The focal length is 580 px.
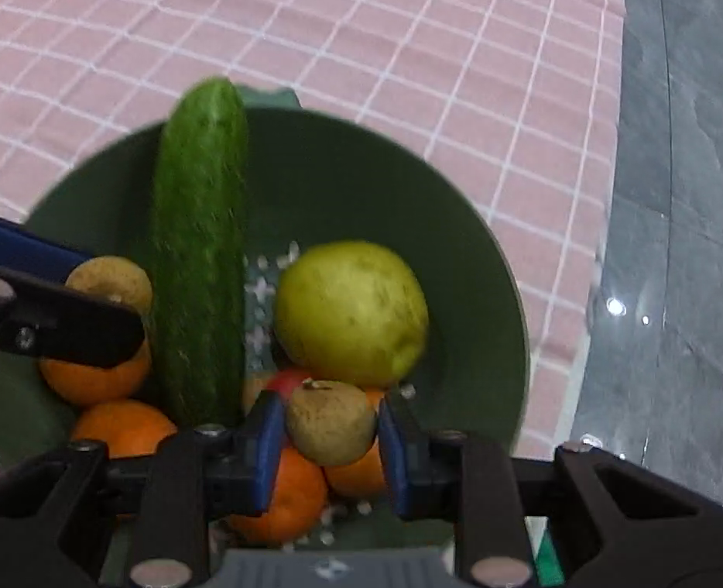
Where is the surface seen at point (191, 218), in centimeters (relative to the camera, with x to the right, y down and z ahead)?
(-6.0, -2.7, 19.9)

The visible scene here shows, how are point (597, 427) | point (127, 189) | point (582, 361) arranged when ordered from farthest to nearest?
point (597, 427), point (582, 361), point (127, 189)

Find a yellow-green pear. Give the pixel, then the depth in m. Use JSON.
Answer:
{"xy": [351, 311], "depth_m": 0.215}

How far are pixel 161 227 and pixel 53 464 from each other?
0.131 m

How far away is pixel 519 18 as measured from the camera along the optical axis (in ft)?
1.338

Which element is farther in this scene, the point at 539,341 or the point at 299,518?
the point at 539,341

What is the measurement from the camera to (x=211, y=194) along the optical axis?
0.200 metres

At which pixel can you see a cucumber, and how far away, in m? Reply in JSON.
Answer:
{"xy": [198, 251], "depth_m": 0.201}

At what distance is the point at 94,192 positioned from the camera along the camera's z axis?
216mm

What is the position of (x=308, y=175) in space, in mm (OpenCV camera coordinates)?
(-23, -51, 247)

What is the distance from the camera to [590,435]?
27.44 inches

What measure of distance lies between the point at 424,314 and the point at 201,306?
0.284 feet

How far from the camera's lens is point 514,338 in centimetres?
19.8

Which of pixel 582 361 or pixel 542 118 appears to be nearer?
pixel 582 361

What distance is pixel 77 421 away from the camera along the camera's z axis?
0.200 metres

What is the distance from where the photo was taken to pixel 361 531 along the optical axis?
0.215 meters

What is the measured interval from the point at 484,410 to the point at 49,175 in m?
0.268

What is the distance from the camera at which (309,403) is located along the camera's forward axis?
0.141m

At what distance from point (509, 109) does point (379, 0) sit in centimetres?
13.7
